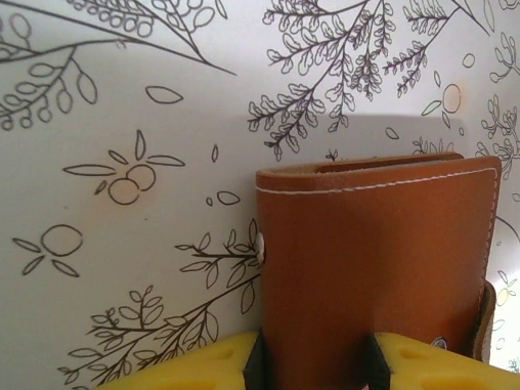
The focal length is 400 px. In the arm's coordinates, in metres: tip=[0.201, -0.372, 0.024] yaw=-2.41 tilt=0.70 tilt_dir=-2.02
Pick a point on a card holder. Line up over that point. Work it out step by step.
Card holder: at (378, 256)
Where the gripper would land: (317, 351)
Gap right in the image ≈ 0.010 m
Gap up in the image ≈ 0.023 m
Image right, in the arm's axes = (cos(yaw), sin(yaw)) = (cos(-2.41), sin(-2.41)) = (-0.744, -0.668)
Image up, in the arm's axes = (-sin(yaw), cos(yaw)) = (0.668, -0.744)
Move = gap right * image right + gap up * image up = 0.010 * (-0.744, -0.668) + 0.023 * (0.668, -0.744) = (0.008, -0.024) m
Goal = tip + move = (0.201, -0.372) + (0.008, -0.024) = (0.209, -0.396) m
Distance to move = sqrt(0.008^2 + (-0.024)^2) = 0.025 m
Already lined up (within 0.02 m)? 0.025 >= 0.02, so no
